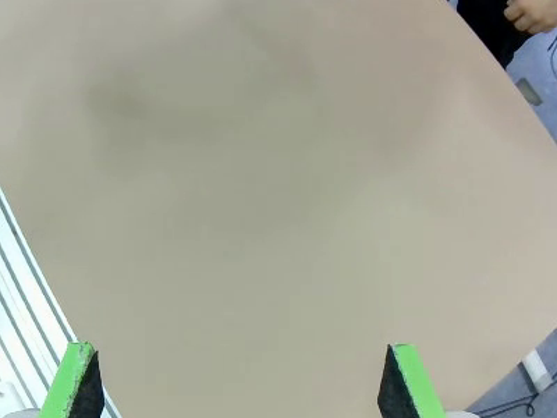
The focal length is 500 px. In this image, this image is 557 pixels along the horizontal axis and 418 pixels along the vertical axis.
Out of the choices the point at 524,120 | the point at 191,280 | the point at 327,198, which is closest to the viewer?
the point at 191,280

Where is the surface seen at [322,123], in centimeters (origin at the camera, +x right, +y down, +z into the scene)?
(4.9, -9.4, 55.3)

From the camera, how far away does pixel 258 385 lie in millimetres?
478

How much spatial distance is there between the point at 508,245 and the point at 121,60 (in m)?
0.494

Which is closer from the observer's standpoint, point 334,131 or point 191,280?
point 191,280

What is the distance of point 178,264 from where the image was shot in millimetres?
500

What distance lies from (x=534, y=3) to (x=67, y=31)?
69.7cm

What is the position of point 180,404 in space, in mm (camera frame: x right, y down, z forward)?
(-94, 193, 466)

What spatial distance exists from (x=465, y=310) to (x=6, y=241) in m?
0.594

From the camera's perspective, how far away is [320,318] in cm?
50.1

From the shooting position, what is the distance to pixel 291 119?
1.806ft

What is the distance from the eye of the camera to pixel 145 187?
517 mm

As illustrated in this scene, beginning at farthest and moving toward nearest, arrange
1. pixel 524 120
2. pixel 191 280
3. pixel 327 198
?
pixel 524 120, pixel 327 198, pixel 191 280

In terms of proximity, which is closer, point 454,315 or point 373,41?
point 454,315

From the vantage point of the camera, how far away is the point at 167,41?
1.843 ft

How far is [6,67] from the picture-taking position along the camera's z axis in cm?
53.8

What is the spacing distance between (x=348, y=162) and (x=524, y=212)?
0.222 metres

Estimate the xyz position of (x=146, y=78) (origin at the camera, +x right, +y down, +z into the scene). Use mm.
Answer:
(-147, -149, 548)

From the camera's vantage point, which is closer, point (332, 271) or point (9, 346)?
point (332, 271)

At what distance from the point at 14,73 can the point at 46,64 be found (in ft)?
0.140

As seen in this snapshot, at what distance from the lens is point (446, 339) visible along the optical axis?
1.664 feet

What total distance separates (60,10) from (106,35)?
80mm

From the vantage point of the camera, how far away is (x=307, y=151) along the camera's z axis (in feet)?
1.780
